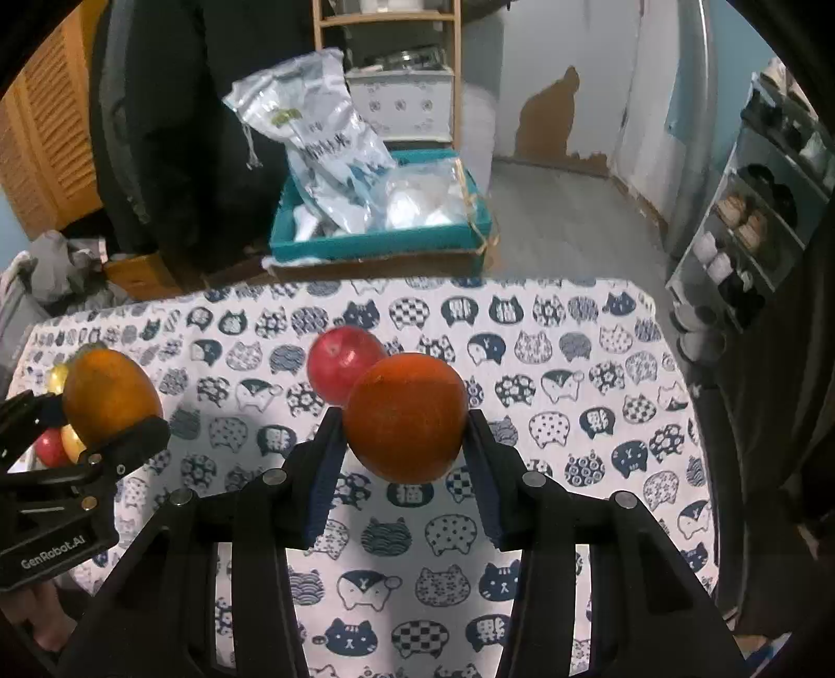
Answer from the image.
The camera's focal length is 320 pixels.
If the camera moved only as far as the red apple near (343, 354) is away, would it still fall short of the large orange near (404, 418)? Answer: no
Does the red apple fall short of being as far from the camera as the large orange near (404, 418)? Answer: no
